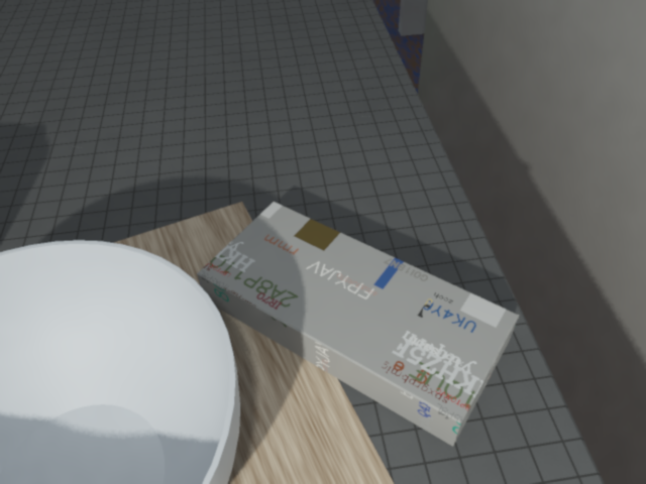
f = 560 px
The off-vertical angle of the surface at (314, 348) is 0°.
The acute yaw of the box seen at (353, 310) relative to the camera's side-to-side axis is 34°.
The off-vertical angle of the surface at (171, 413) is 54°.
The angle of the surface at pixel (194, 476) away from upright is 46°.
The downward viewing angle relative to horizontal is 47°.
